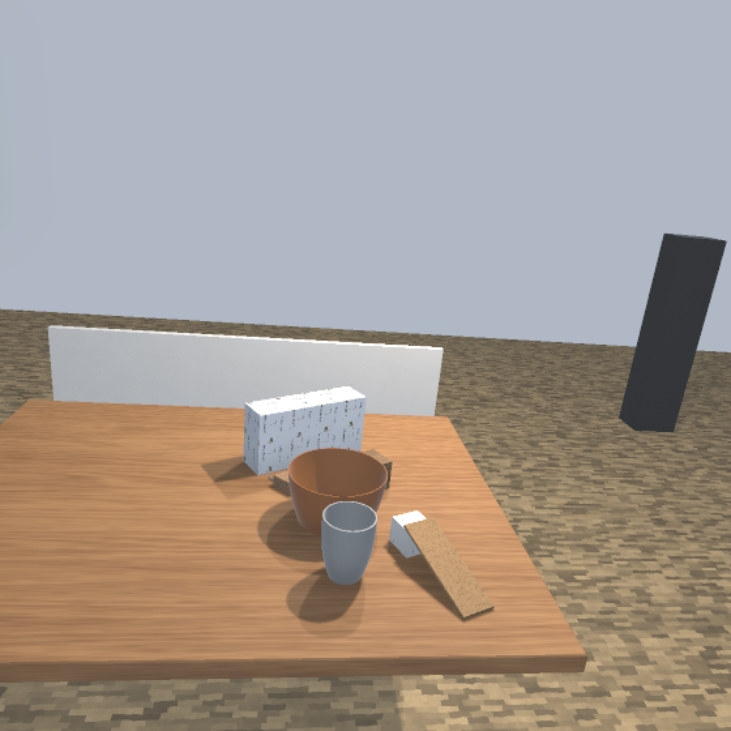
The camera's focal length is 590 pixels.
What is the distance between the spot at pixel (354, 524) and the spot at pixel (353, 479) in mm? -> 184
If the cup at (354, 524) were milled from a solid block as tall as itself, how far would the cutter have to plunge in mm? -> 93
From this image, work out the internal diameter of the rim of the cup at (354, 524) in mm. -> 74
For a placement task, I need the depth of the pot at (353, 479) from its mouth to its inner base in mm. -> 86
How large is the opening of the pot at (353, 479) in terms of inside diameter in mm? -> 163
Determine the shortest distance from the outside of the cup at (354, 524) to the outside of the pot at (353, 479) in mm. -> 28
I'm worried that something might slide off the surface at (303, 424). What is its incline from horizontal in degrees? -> 90
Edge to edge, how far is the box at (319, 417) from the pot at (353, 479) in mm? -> 99
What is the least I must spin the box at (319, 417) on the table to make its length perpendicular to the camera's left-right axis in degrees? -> 53
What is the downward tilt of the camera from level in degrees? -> 18
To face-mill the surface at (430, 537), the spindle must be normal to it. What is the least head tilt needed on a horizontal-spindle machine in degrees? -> 73
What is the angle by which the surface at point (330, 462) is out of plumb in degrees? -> 9
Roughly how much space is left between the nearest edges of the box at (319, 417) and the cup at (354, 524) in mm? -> 277
